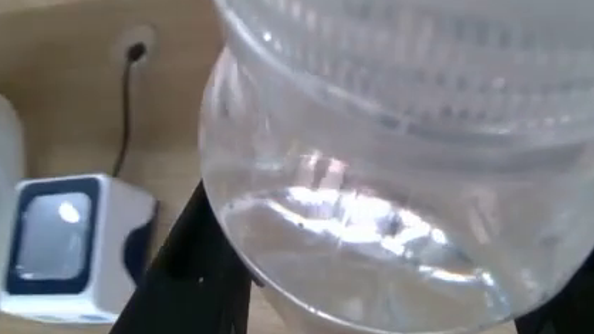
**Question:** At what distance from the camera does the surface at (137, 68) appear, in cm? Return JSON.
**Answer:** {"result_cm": 48.3}

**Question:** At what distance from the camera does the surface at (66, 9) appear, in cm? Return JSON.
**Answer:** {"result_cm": 55.2}

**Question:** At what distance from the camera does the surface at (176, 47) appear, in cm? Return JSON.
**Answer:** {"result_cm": 47.2}

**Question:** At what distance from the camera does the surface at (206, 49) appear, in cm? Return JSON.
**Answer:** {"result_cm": 45.9}

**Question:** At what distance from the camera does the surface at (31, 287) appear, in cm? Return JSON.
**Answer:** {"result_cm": 35.9}

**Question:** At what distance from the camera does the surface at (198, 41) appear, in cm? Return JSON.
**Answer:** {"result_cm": 46.4}

